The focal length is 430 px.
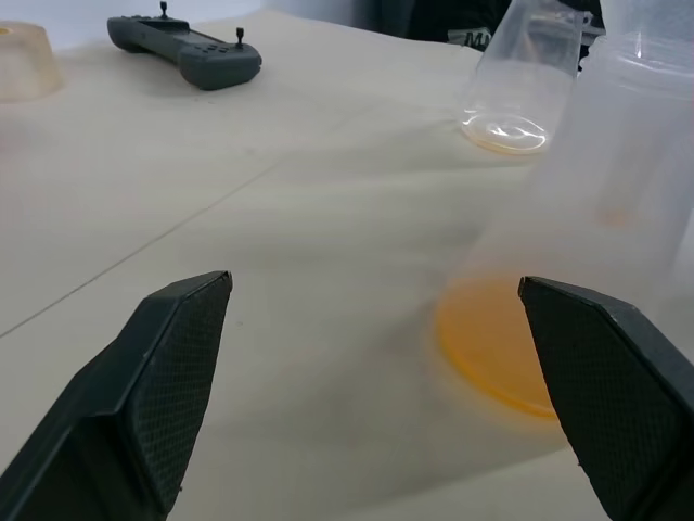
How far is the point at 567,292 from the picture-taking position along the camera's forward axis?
3.24 inches

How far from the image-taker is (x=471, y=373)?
19.0cm

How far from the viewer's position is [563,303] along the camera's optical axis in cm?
8.3

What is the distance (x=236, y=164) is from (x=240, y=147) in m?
0.03

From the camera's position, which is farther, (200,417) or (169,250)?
(169,250)

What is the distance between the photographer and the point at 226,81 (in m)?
0.48

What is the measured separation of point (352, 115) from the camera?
17.67 inches

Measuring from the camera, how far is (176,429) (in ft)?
0.22

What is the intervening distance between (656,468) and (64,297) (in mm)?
251

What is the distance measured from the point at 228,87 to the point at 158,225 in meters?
0.28

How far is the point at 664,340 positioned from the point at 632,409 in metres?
0.01

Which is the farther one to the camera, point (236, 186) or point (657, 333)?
point (236, 186)

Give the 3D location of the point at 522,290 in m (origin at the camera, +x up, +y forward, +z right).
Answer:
(-0.007, 0.101, 0.041)

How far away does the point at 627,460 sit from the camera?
0.211 ft

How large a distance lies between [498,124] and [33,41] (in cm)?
48.3

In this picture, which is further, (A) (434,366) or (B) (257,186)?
(B) (257,186)

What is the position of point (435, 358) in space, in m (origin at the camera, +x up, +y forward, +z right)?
(-0.046, 0.197, 0.041)

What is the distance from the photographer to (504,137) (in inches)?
15.59

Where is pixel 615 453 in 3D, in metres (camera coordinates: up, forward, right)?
(-0.031, 0.067, 0.043)

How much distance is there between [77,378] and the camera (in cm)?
6.0

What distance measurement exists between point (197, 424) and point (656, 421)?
2.92 inches

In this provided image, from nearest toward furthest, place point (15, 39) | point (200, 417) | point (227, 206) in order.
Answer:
point (200, 417) → point (227, 206) → point (15, 39)

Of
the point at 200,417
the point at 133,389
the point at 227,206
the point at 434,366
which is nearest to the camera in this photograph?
the point at 133,389
